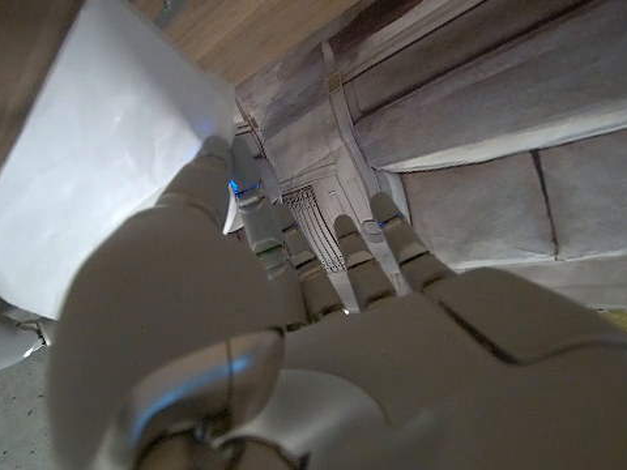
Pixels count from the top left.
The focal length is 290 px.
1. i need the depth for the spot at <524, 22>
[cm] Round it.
33
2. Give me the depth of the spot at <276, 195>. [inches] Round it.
24
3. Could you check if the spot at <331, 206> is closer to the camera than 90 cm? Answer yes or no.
yes
